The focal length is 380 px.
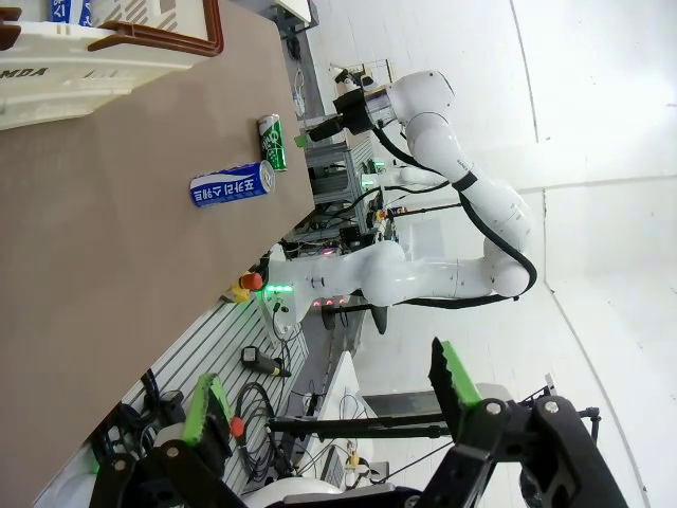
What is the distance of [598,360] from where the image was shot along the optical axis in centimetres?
265.7

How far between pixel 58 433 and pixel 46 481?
5.6 centimetres

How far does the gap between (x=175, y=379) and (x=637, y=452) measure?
270.7 centimetres

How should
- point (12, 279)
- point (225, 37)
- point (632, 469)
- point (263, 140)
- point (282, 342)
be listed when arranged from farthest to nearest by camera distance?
point (632, 469)
point (282, 342)
point (263, 140)
point (225, 37)
point (12, 279)

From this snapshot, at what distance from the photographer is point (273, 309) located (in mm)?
1058

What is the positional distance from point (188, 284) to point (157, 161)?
0.631ft

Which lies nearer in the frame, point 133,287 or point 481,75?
point 133,287

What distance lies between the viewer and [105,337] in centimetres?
38.5

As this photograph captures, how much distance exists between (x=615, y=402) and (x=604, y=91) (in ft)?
9.98

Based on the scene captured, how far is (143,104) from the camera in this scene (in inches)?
18.62

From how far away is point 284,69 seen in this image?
1038 mm

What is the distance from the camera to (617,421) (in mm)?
2029

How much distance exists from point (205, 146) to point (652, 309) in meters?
4.08

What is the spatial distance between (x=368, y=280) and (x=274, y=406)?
462 millimetres

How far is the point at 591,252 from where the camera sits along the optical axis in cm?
376.8

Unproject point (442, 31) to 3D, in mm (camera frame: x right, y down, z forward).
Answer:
(1100, -2430, 3467)

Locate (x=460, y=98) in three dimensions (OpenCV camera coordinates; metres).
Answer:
(1.298, -1.722, 3.710)

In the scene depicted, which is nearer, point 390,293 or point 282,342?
point 390,293

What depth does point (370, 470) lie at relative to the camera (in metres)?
1.37

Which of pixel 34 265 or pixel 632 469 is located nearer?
pixel 34 265

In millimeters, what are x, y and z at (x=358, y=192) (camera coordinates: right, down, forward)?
(131, -468, 2593)

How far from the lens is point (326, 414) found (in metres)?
1.17

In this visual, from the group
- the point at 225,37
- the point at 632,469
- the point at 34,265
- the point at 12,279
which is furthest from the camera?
the point at 632,469
